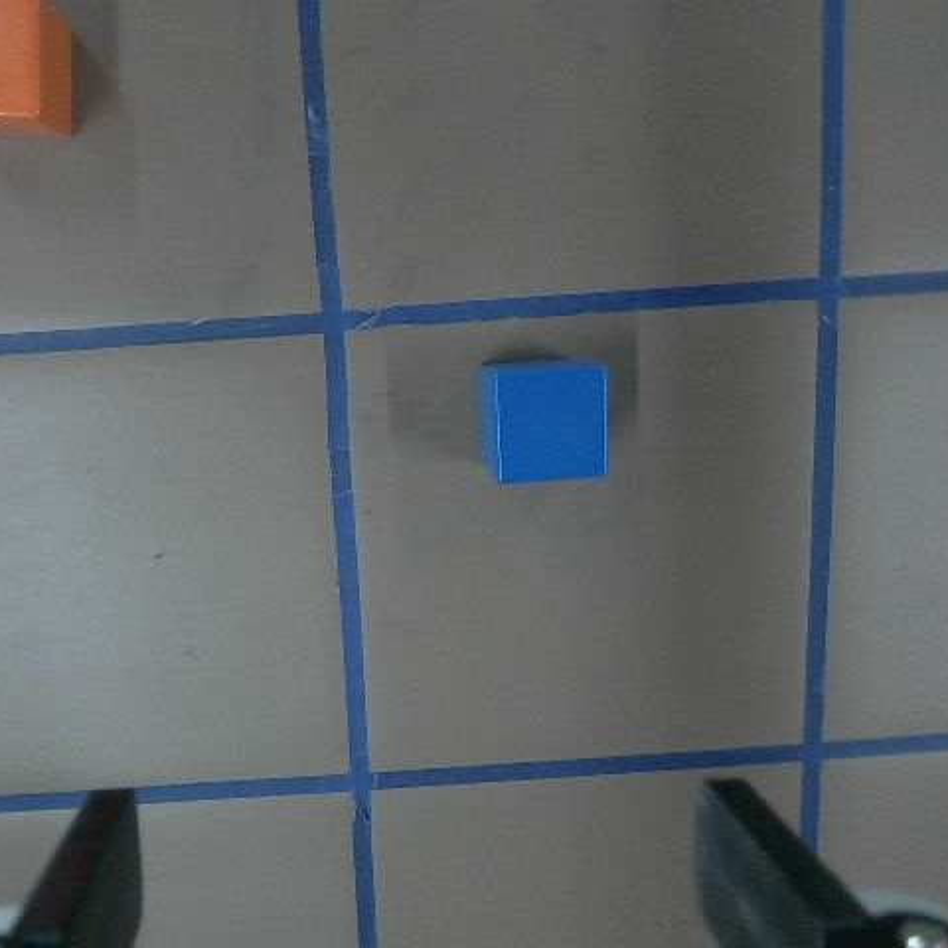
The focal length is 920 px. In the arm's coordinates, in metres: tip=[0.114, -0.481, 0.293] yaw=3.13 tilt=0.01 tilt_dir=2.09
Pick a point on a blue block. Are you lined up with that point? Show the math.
Blue block: pixel (544, 409)
Spot straight below the gripper: (367, 520)
Error right in the image: about 0.076 m
Error up in the image: about 0.055 m
Image right, in the arm's axes = (cos(yaw), sin(yaw)) = (cos(3.13), sin(3.13)) = (-1.000, 0.012)
Image up, in the arm's axes = (-sin(yaw), cos(yaw)) = (-0.012, -1.000)
Move = error right * image right + error up * image up = 0.076 * (-1.000, 0.012) + 0.055 * (-0.012, -1.000) = (-0.077, -0.054) m
New position = tip + move = (0.114, -0.481) + (-0.077, -0.054) = (0.037, -0.535) m
Length of the move = sqrt((-0.077)^2 + (-0.054)^2) = 0.094 m
Lined up (within 0.02 m)? 0.094 >= 0.02, so no
